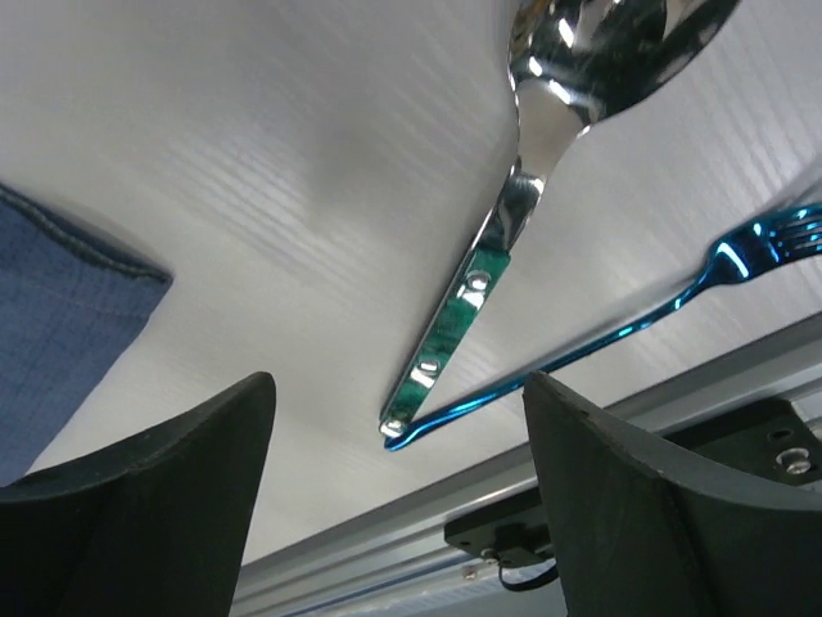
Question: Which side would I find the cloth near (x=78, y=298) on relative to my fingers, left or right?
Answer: left

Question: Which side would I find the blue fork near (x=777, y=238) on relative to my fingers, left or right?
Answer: right

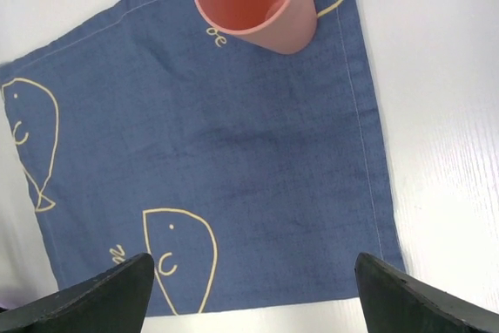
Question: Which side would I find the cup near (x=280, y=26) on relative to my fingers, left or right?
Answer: right

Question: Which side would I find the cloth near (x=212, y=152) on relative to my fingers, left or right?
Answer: left

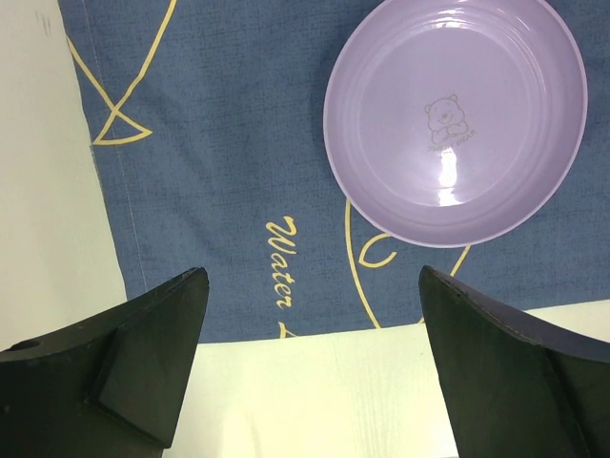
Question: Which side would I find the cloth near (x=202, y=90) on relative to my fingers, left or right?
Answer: left

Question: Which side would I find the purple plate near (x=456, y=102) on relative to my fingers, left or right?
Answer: right

